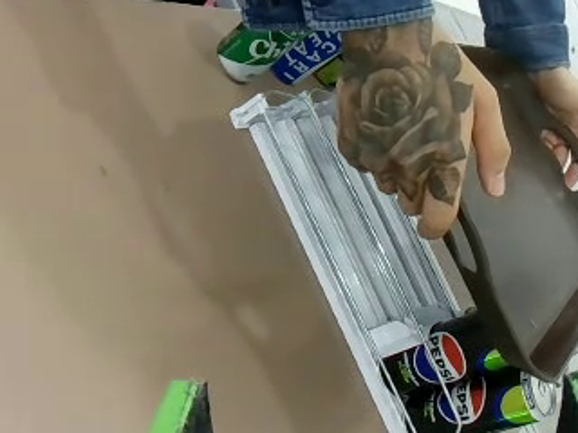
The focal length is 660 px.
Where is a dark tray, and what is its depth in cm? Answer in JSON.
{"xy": [535, 253], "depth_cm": 59.0}
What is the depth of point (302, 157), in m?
0.655
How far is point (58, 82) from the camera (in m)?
0.479
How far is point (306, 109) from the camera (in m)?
0.683
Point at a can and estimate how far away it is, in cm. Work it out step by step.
Position in the image: (246, 53)
Endpoints: (242, 26), (273, 61)
Span in the image = √((273 − 242)² + (61 − 26)²) = 47 px
Physical span ≈ 4.6 cm
Depth = focal length × physical span / span in the image = 660 × 4.6 / 47 = 64.6 cm
